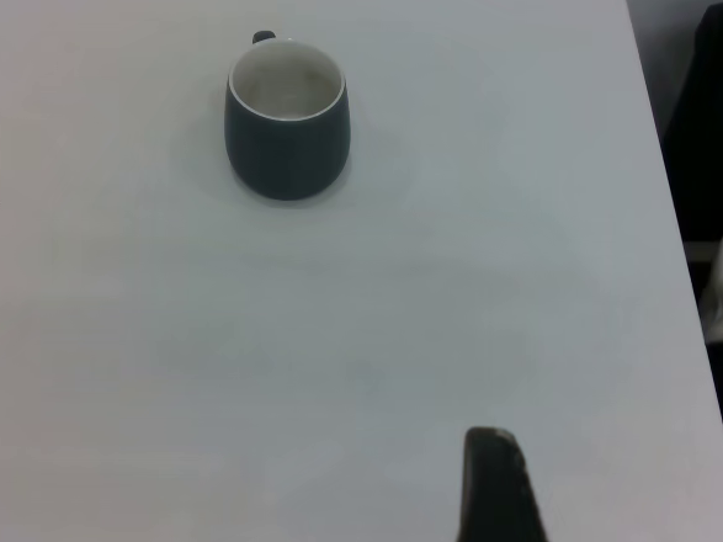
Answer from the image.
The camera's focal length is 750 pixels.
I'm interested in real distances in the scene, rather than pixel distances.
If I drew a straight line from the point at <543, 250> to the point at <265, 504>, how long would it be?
around 27.9 cm

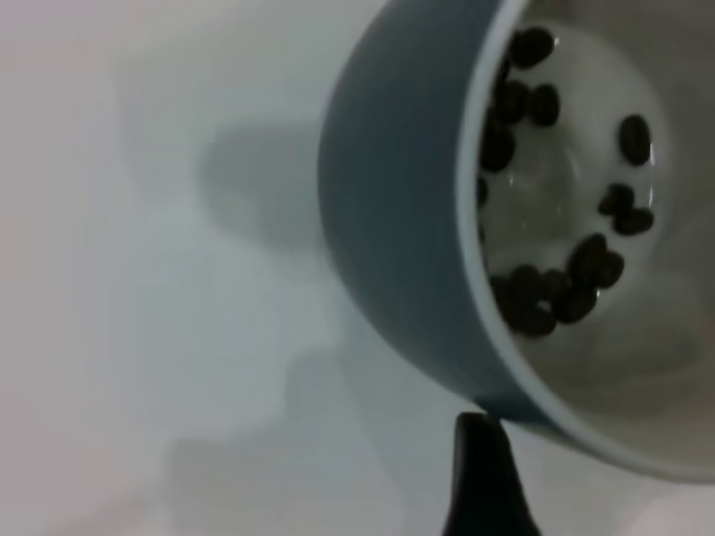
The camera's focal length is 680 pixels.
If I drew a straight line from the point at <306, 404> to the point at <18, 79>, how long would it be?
around 10.7 cm

